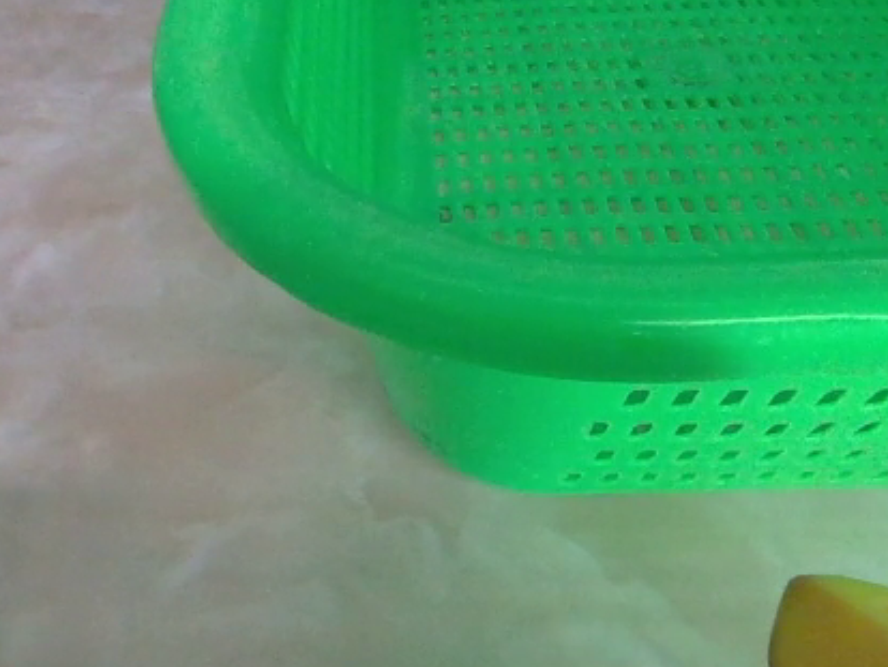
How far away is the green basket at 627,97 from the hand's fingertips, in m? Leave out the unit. 0.218
